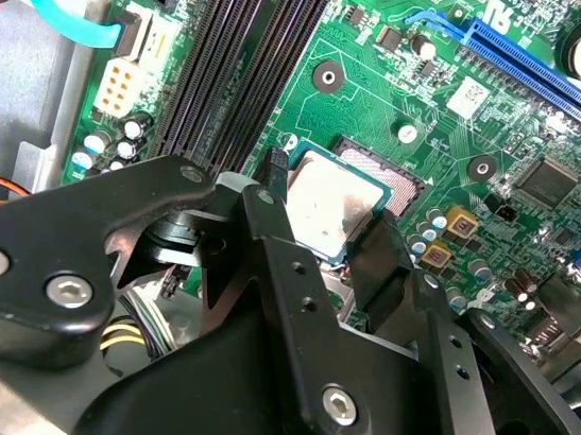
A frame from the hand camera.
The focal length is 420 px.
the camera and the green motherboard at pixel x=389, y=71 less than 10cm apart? no
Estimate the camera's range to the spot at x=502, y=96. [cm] 15.9cm
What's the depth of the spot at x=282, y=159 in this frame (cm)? 14.3cm
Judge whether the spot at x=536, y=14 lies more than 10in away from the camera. no
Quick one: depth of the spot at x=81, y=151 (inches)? 6.7in
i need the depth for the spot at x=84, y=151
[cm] 17.1cm
